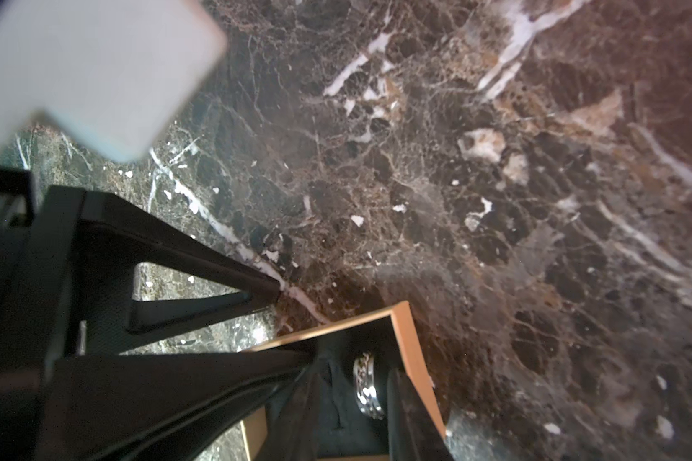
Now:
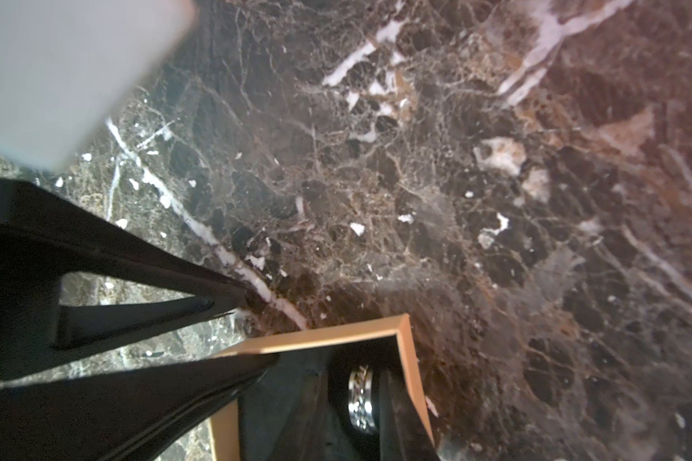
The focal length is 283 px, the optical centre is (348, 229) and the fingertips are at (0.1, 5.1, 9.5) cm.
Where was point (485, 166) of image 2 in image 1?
[469, 156]
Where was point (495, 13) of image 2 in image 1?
[472, 18]
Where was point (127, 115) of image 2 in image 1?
[161, 135]
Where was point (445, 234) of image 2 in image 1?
[435, 220]
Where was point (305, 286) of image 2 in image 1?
[314, 275]
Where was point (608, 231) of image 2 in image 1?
[584, 207]
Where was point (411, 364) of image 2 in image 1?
[408, 344]
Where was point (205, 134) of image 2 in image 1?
[225, 147]
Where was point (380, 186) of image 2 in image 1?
[376, 181]
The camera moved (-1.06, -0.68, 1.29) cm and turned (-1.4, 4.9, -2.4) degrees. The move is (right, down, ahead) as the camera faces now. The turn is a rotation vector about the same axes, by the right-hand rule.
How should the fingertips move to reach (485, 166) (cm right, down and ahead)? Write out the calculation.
Match in image 1: (469, 156)
Lens distortion: small
With the camera's turn undone = (469, 156) rotated by (1.4, -4.9, 2.4) degrees = (445, 156)
Shift in x = 445 - 485 = -40 px
Pixels from centre = 445 - 348 = 97 px
Depth = (focal length * move right - pixels from centre * move ahead) / shift = (283 * (-1.06) - 97 * 1.29) / (-40) = (-299.98 - 125.13) / (-40) = -425.11 / (-40) = 10.6 cm
Right of the camera: about 5.2 cm
Down from the camera: about -2.2 cm
From the fingertips = (right, down, depth) - fingertips = (5.2, -2.2, 10.6) - (0.1, 5.1, 9.5) = (5.1, -7.3, 1.1) cm
Is that point where the fingertips would close? no
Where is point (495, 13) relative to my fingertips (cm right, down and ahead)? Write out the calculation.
Match in image 1: (472, 18)
Lens distortion: small
With the camera's turn undone = (472, 18) rotated by (1.4, -4.9, 2.4) degrees = (455, 19)
Shift in x = 455 - 495 = -40 px
Pixels from centre = 455 - 348 = 107 px
Depth = (focal length * move right - pixels from centre * move ahead) / shift = (283 * (-1.06) - 107 * 1.29) / (-40) = (-299.98 - 138.03) / (-40) = -438.01 / (-40) = 11.0 cm
Right of the camera: about 5.8 cm
Down from the camera: about -7.9 cm
From the fingertips = (right, down, depth) - fingertips = (5.8, -7.9, 11.0) - (0.1, 5.1, 9.5) = (5.7, -13.0, 1.5) cm
Is that point where the fingertips would close? no
